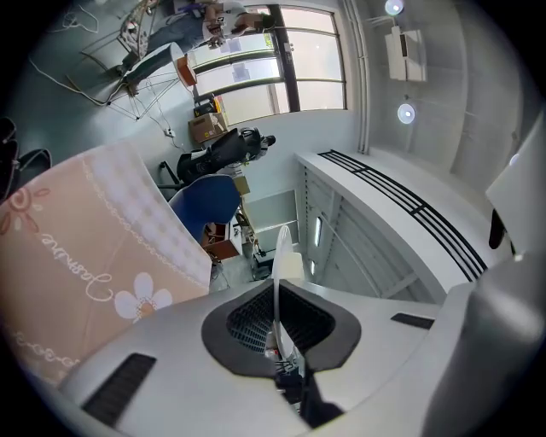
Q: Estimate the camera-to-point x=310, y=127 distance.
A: 315 cm
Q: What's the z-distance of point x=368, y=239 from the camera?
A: 194 cm
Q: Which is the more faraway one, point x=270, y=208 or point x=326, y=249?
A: point x=270, y=208
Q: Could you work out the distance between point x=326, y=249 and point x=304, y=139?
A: 330 cm
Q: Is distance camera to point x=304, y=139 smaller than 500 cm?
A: yes
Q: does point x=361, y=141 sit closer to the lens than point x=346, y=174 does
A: no
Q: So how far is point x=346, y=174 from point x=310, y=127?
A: 203 cm
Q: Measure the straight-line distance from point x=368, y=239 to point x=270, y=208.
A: 330 cm
